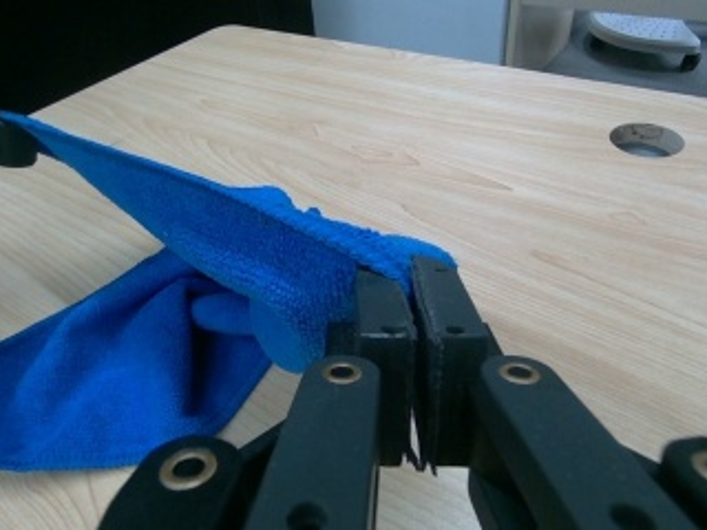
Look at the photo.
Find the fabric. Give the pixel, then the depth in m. <401, 270>, 0.109 metres
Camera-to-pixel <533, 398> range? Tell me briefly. In camera coordinates, pixel <533, 398> has a depth of 0.064 metres.
